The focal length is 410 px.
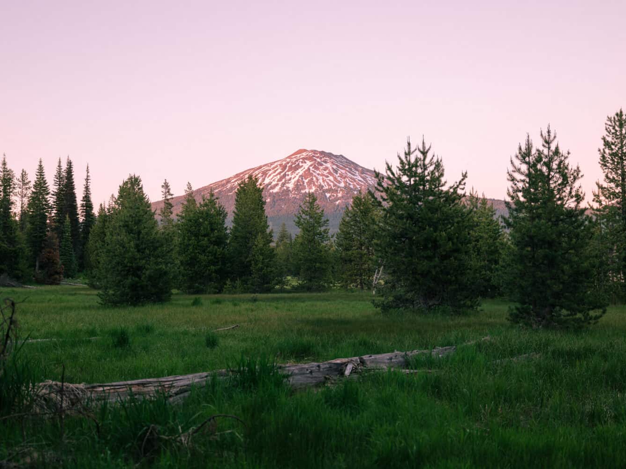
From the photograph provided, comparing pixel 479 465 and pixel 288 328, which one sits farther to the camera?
pixel 288 328

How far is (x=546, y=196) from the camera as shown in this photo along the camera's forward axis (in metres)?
12.5

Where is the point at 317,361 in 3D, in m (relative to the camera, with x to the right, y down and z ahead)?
(0.08, 2.31, 7.37)

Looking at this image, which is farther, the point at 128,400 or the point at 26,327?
the point at 26,327

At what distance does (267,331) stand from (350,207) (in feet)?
157

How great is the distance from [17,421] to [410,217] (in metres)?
17.2

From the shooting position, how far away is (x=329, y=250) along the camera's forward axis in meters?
57.8

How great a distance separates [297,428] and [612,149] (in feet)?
130

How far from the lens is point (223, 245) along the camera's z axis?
48.8 metres

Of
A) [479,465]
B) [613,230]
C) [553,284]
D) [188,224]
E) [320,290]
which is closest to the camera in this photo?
[479,465]

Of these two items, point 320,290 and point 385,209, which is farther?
point 320,290

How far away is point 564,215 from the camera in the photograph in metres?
12.7

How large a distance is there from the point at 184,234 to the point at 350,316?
108ft

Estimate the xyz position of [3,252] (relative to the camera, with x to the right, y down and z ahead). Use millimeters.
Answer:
(-43633, 2532, 57671)

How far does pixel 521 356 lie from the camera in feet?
24.0

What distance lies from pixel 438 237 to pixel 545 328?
601 cm

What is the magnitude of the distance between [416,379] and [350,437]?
205cm

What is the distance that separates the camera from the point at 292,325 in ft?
45.8

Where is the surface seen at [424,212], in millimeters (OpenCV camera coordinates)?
(5020, -965, 18335)

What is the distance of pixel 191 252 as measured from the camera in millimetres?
45899

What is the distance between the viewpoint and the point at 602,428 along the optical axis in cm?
398

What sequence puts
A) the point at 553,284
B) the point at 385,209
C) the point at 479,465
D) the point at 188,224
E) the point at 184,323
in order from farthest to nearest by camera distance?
1. the point at 188,224
2. the point at 385,209
3. the point at 184,323
4. the point at 553,284
5. the point at 479,465

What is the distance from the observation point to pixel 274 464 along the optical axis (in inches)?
123
